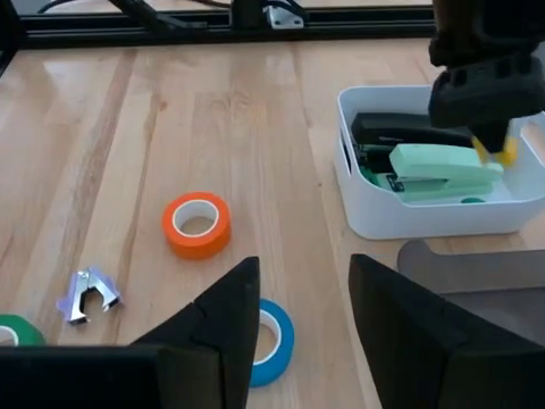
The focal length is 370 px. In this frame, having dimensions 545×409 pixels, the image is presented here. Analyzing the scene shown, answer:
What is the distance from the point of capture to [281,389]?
0.881ft

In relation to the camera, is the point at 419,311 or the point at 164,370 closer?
the point at 164,370

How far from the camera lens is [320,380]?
0.895ft

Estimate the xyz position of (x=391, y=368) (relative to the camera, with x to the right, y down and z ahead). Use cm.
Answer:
(2.5, 3.5, 7.8)

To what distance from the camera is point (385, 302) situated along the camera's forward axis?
80 mm

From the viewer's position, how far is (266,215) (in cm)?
36.9

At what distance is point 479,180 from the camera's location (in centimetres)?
36.2

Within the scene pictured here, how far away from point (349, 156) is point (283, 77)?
246mm

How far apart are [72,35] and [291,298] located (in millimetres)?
530

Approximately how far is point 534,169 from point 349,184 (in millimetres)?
182

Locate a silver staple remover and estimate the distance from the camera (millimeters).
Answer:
[83, 285], 301 millimeters

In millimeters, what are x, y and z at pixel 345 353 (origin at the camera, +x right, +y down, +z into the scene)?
(57, 116, 285)

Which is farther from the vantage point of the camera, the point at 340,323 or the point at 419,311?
the point at 340,323

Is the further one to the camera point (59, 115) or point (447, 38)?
point (59, 115)

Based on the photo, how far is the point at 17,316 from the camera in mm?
276

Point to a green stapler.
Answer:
(437, 170)

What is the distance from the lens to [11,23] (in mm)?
538

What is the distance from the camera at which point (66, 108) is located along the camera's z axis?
47.3 cm

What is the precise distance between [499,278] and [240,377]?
1.075ft
